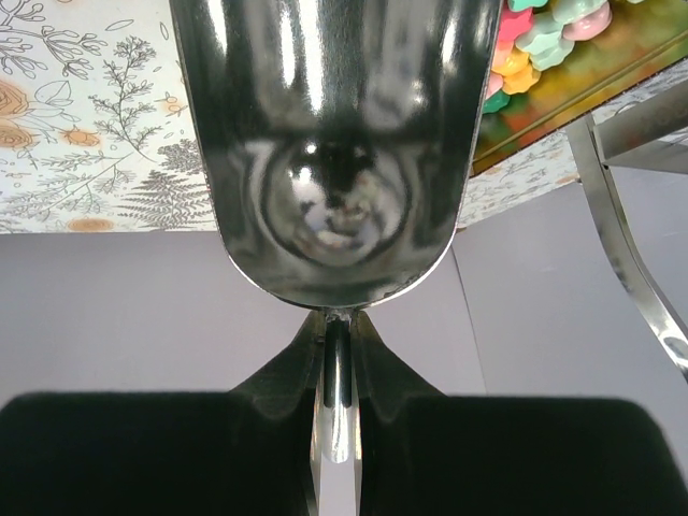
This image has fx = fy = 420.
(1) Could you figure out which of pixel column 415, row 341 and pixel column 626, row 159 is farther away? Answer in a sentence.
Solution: Between pixel column 415, row 341 and pixel column 626, row 159, the one lying at greater depth is pixel column 415, row 341.
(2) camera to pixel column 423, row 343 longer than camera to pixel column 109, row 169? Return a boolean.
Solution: True
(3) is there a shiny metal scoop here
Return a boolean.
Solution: True
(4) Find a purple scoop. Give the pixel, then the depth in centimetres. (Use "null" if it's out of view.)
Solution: null
